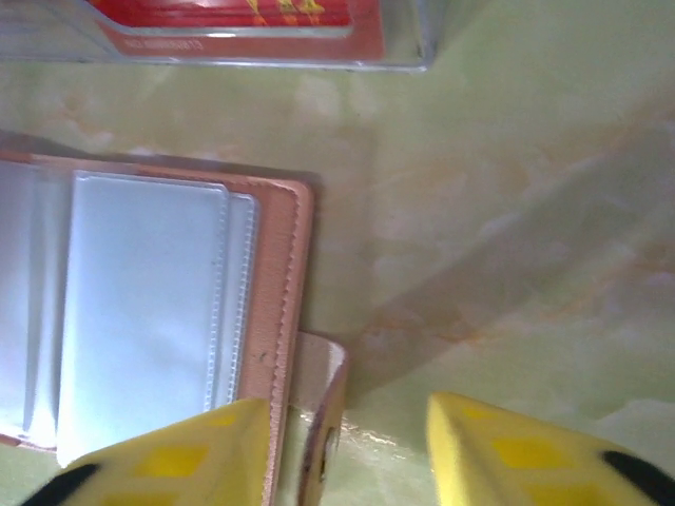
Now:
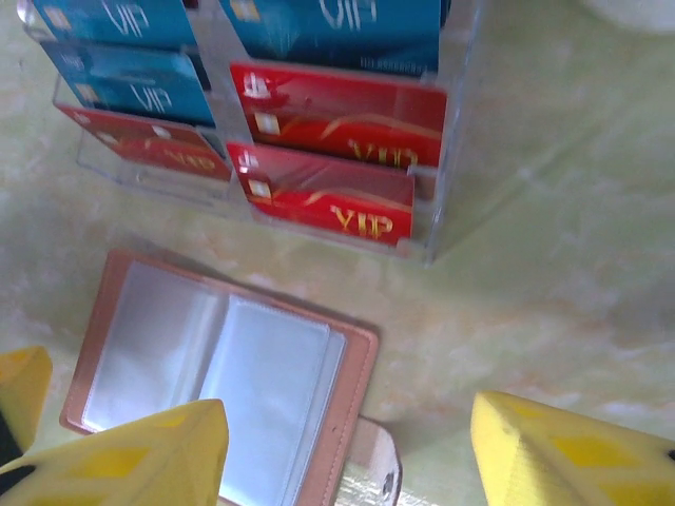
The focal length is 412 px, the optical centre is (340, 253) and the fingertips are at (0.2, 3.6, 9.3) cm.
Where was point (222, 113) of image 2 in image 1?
out of view
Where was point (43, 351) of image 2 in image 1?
out of view
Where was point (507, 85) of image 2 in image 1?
out of view
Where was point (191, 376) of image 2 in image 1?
[49, 312]
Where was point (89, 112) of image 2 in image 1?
out of view
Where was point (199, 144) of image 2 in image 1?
out of view
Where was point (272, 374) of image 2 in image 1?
[159, 289]
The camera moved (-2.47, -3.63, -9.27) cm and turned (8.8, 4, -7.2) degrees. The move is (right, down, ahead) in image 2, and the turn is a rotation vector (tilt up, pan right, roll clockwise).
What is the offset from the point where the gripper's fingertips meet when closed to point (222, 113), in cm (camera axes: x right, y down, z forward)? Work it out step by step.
Match in image 1: out of view, so can't triangulate
Depth ≈ 18.3 cm
Right of the camera = (x − centre x) × depth ÷ focal length = (222 − 340) × 18.3 ÷ 412 = -5.2 cm
Down from the camera = (y − centre y) × depth ÷ focal length = (113 − 253) × 18.3 ÷ 412 = -6.2 cm
From the fingertips = (right, down, depth) − fingertips = (-5.2, -6.2, 18.3) − (0.2, 3.6, 9.3) = (-5.4, -9.8, 9.0) cm
Would the fingertips close on that exact spot? no
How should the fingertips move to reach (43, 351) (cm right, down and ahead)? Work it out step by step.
Match in image 1: out of view, so can't triangulate
Depth ≈ 17.8 cm
Right of the camera ≈ -13.0 cm
Down from the camera ≈ 4.3 cm
From the fingertips = (right, down, depth) − fingertips = (-13.0, 4.3, 17.8) − (0.2, 3.6, 9.3) = (-13.2, 0.7, 8.5) cm
Would the fingertips close on that exact spot? no
